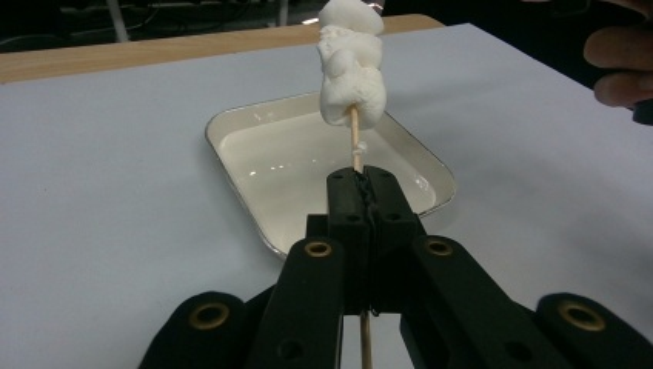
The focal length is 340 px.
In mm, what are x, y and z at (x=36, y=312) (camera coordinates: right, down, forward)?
(-143, 63, 164)

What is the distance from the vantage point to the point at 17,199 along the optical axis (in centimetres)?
20.6

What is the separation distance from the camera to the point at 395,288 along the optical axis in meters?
0.079

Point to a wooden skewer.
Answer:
[354,142]

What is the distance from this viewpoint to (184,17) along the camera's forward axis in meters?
1.716

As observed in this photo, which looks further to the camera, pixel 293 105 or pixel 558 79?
pixel 558 79

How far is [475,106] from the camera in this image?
0.361 m

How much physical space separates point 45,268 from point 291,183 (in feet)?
0.492

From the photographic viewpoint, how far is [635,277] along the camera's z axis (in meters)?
0.233

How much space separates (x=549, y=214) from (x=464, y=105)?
148 millimetres

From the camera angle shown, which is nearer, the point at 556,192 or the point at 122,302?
the point at 122,302

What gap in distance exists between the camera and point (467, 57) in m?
0.446

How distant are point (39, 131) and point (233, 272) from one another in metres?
0.193

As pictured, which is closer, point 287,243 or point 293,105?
point 287,243

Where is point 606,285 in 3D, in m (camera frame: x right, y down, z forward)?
(0.189, 0.068, 0.224)

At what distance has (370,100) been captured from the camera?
0.103m

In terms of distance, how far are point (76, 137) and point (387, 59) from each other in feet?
1.078

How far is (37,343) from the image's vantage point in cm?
15.5
